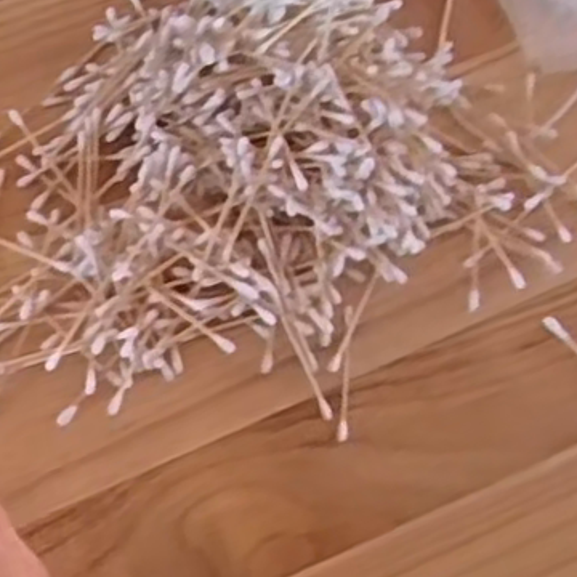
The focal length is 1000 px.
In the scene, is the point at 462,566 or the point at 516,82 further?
the point at 516,82

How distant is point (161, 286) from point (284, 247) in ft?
0.225

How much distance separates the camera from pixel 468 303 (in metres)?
0.537

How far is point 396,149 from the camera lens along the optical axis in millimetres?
518

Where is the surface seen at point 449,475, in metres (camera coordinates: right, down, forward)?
(0.077, 0.089, 0.491)

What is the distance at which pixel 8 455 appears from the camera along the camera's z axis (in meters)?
0.468

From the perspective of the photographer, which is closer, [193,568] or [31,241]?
[193,568]

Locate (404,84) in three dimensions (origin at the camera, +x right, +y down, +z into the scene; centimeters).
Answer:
(6.0, -10.7, 52.2)

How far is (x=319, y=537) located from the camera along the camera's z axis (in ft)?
1.559

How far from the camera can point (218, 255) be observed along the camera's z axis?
0.493 meters

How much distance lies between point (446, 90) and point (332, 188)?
0.080 m

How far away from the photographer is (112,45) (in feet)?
1.812

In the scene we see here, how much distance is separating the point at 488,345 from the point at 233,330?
0.133m

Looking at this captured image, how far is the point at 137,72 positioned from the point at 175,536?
24.0cm

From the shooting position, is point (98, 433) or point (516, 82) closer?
point (98, 433)

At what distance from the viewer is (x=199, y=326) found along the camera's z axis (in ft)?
1.605

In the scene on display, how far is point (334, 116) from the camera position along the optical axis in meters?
0.512

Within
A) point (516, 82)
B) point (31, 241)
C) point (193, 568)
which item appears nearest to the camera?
point (193, 568)

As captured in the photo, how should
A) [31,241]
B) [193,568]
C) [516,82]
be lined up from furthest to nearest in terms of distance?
[516,82]
[31,241]
[193,568]

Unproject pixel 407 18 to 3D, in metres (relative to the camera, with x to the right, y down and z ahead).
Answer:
(0.073, -0.167, 0.614)

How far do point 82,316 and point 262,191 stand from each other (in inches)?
4.31

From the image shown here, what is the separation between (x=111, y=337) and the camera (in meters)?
0.482

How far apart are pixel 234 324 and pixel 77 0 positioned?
0.746 feet
